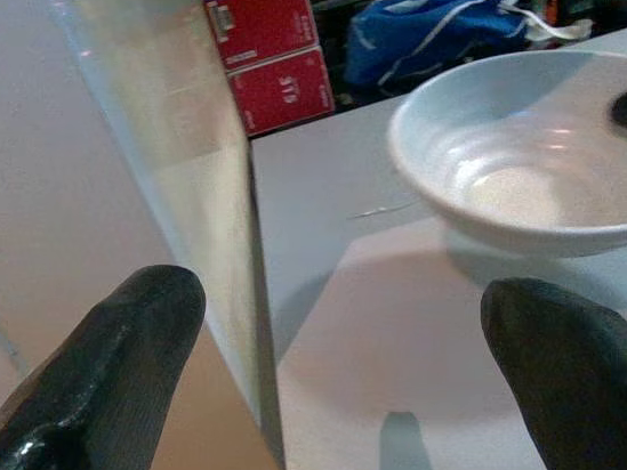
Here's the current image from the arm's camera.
Q1. The bowl at (536, 169) — depth?
1: 53.7 centimeters
2: 29.6 centimeters
3: 97.5 centimeters
A1. 2

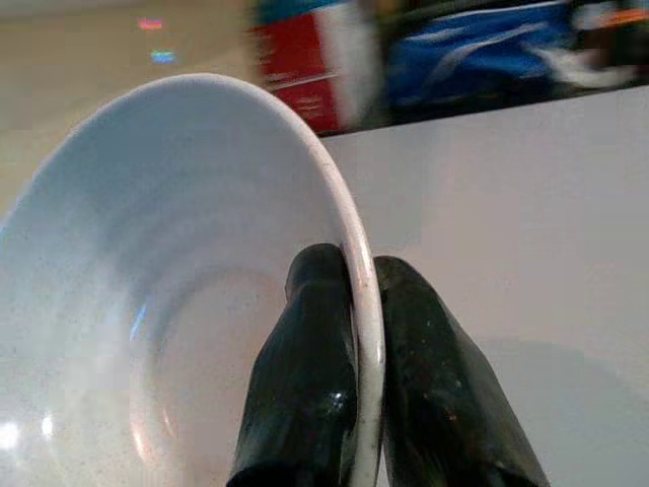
Q2. Point (240, 338) — depth?
1: 12.9 centimeters
2: 21.9 centimeters
A2. 1

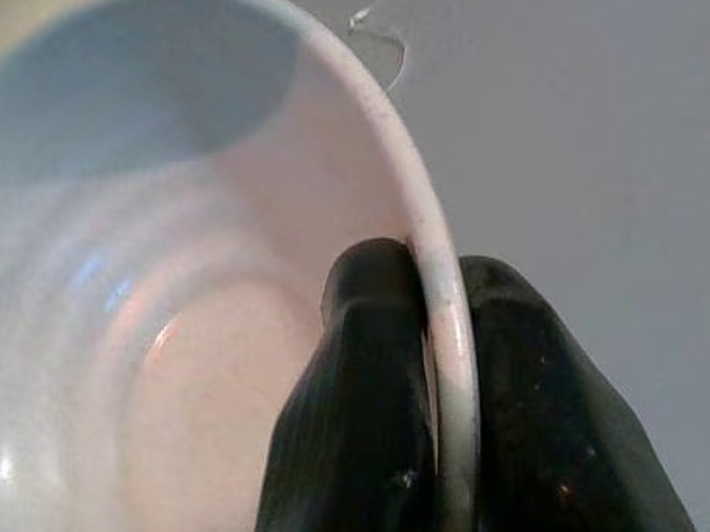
Q3. Point (191, 115) — depth?
1: 8.2 centimeters
2: 41.4 centimeters
3: 14.0 centimeters
4: 24.1 centimeters
A3. 3

